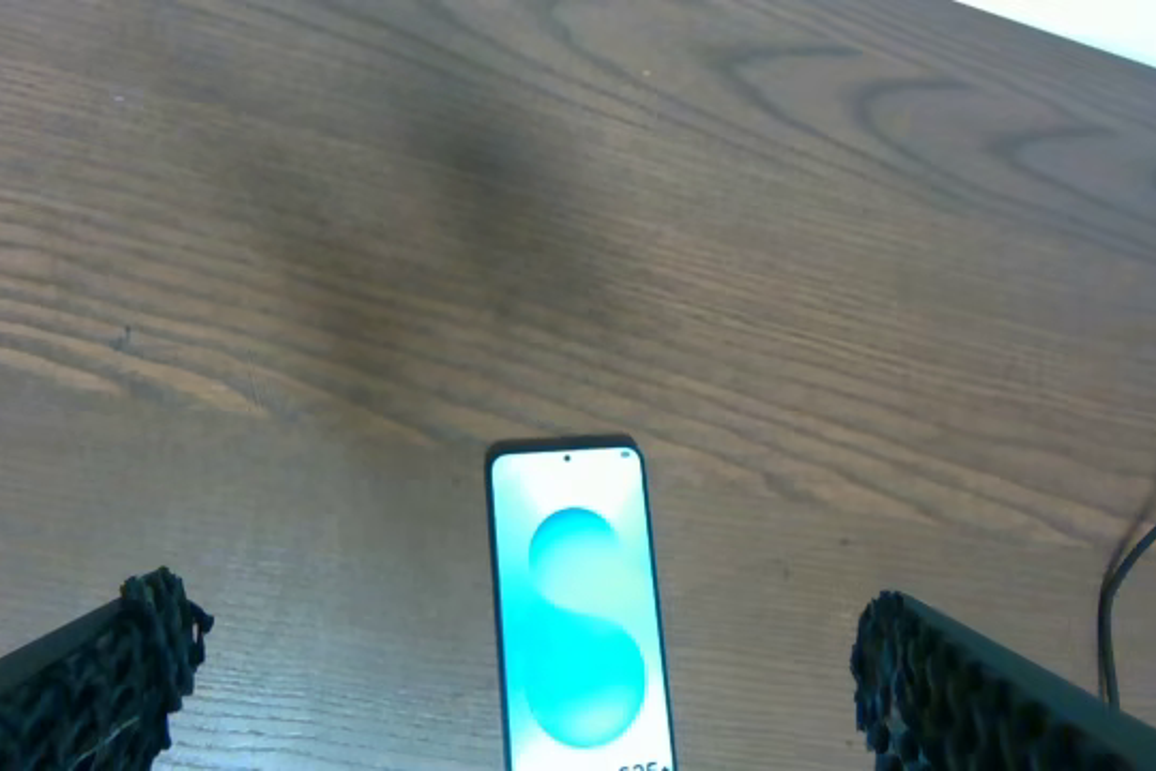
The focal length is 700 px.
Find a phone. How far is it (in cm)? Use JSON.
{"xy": [574, 577], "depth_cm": 31.2}
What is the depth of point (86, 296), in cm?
29.8
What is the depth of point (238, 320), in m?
0.310
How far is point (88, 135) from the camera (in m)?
0.312
